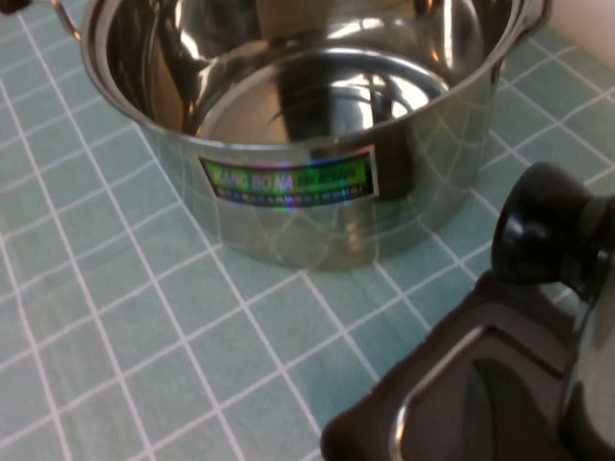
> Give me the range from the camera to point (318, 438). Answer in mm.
Around 297 millimeters.
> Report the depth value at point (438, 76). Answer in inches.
Around 16 inches.
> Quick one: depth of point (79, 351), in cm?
Around 34 centimeters.
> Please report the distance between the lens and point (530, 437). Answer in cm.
Around 9 centimeters.
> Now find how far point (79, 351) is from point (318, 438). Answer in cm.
Around 15 centimeters.
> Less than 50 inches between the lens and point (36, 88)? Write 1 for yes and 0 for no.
1
